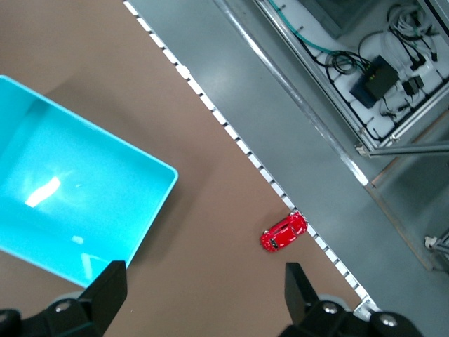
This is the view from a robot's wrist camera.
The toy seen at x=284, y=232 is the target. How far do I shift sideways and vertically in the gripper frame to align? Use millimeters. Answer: right by 134, down by 115
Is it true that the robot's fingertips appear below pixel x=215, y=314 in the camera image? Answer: no
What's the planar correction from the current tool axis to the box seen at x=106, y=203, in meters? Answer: left by 0.224, down by 0.051
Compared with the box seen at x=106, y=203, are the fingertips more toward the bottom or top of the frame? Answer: bottom
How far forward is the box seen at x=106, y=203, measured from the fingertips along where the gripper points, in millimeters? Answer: 372
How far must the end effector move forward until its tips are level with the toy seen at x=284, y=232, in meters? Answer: 0.383
